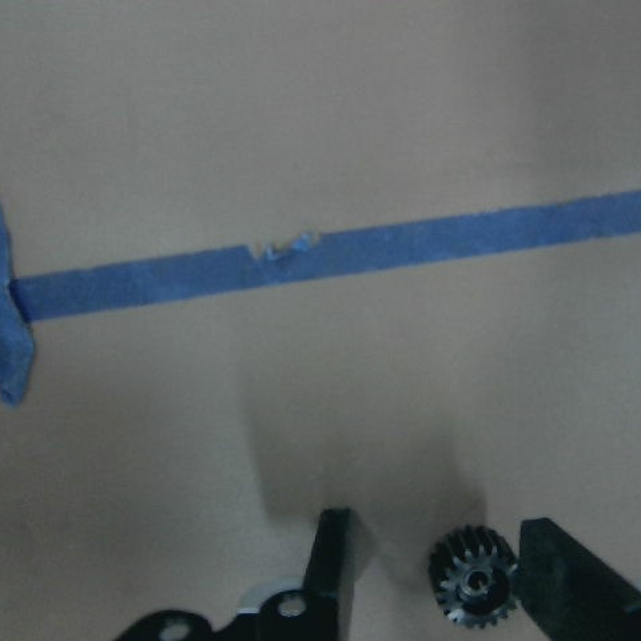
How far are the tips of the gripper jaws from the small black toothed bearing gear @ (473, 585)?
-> 1.4 centimetres.
